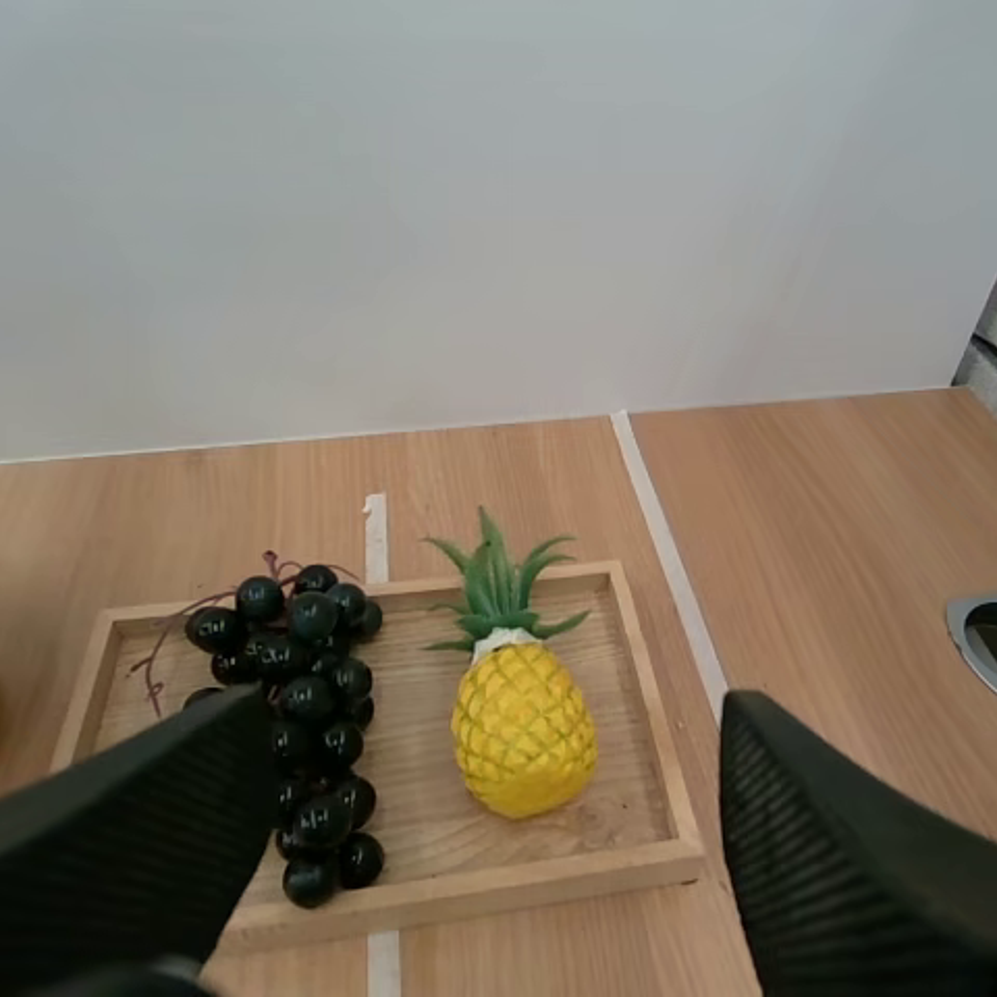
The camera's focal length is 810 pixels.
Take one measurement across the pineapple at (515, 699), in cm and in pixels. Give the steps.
Real span ≈ 12.0 cm
Edge pixels: (504, 541), (524, 817)
Span in pixels = √((524 − 504)² + (817 − 541)²) = 277 px
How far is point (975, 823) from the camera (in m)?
0.357
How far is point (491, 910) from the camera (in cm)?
31.7
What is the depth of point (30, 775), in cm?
35.3
